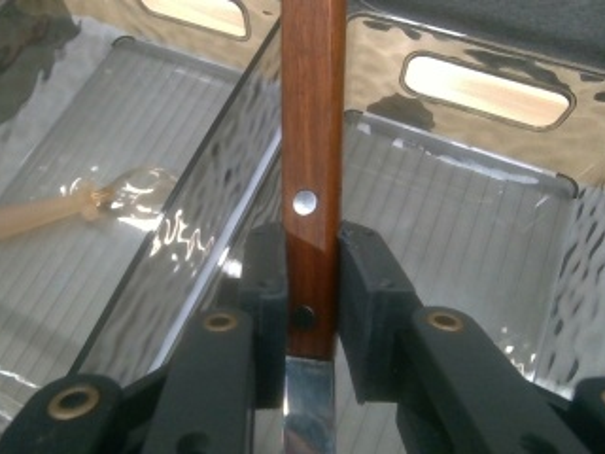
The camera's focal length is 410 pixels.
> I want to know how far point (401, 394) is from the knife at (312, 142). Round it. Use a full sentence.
Taking depth into account, point (401, 394) and the knife at (312, 142) are 5 cm apart.
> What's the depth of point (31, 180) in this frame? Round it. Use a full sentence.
Seen from the camera, point (31, 180) lies at a depth of 26 cm.
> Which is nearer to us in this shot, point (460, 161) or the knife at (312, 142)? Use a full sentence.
Measured from the camera, the closer of point (460, 161) and the knife at (312, 142) is the knife at (312, 142).
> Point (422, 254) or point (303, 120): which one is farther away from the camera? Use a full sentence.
Of point (422, 254) and point (303, 120), the camera is farther from point (422, 254).
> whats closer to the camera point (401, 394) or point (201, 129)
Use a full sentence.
The nearer to the camera, of point (401, 394) and point (201, 129), is point (401, 394).
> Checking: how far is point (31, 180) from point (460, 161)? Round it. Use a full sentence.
In the real scene, point (31, 180) and point (460, 161) are separated by 28 cm, point to point.
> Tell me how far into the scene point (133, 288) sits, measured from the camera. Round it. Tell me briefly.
The camera is separated from point (133, 288) by 16 cm.
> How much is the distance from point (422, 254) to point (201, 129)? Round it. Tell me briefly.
The 3D distance between point (422, 254) and point (201, 129) comes to 16 cm.
